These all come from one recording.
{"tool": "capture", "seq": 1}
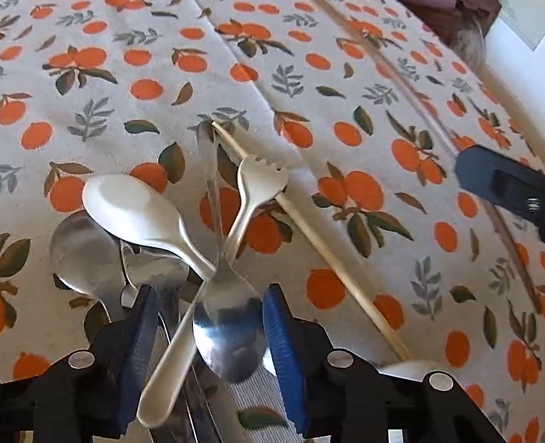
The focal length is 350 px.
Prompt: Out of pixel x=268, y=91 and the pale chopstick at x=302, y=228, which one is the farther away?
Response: pixel x=268, y=91

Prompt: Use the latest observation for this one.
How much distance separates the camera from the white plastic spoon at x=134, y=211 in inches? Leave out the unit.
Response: 5.3

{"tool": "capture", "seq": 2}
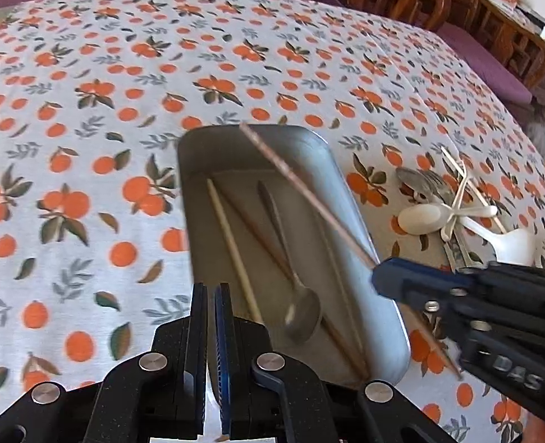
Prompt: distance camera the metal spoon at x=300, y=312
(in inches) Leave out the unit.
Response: 9.4

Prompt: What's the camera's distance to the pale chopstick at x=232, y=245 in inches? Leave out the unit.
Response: 10.2

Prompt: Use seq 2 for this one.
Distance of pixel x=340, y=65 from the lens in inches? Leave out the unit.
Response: 18.6

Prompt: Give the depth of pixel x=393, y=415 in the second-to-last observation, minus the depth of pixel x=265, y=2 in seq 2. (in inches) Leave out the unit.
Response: -20.0

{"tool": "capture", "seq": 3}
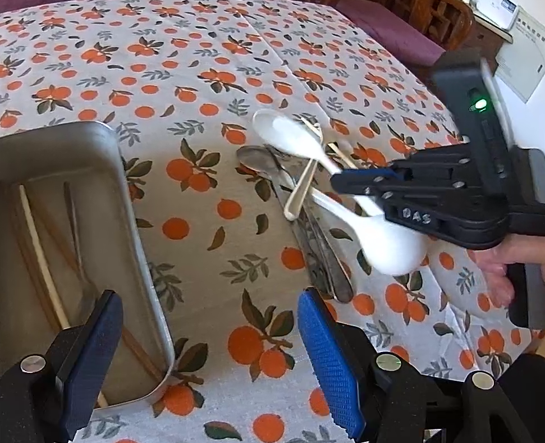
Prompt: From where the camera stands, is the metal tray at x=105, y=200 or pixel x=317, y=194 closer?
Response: metal tray at x=105, y=200

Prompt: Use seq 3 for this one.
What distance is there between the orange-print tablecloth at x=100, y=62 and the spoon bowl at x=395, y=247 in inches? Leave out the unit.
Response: 15.9

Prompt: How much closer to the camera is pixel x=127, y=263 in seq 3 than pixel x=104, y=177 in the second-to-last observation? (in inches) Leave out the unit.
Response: 1.4

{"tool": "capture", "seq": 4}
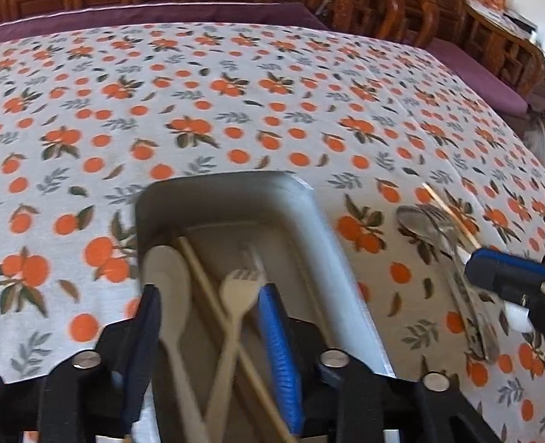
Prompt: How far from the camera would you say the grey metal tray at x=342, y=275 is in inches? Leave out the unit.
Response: 8.2

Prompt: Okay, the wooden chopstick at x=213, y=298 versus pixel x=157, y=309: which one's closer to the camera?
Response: pixel x=157, y=309

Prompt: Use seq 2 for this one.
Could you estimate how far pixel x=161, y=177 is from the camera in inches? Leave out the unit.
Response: 11.1

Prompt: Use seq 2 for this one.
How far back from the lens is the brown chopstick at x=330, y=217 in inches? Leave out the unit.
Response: 10.6

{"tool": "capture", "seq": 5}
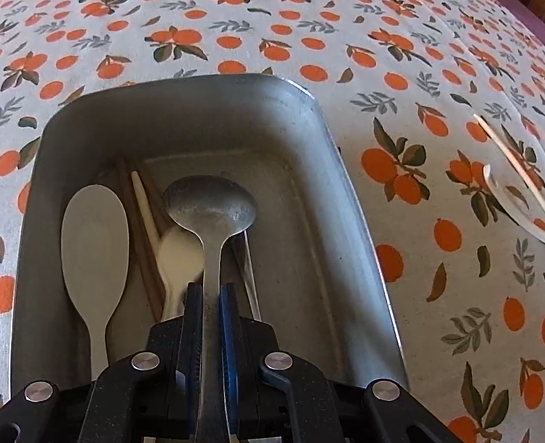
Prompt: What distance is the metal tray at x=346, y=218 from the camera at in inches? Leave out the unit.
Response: 5.1

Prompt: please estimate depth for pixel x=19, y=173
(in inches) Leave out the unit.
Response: 6.7

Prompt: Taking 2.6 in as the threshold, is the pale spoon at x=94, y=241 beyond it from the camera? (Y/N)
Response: Y

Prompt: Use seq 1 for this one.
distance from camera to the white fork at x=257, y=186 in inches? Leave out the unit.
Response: 6.2

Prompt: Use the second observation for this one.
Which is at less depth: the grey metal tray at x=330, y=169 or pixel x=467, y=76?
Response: grey metal tray at x=330, y=169

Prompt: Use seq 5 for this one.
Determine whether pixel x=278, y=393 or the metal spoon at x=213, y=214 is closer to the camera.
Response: pixel x=278, y=393

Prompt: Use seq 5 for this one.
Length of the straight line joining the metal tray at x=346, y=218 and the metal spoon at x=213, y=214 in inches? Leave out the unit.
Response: 2.2

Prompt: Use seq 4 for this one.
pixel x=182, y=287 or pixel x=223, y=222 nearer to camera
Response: pixel x=182, y=287

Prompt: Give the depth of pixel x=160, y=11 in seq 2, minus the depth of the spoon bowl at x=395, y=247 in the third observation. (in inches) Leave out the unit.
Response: 8.1

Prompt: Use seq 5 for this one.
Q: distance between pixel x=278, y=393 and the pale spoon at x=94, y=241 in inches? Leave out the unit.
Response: 4.2

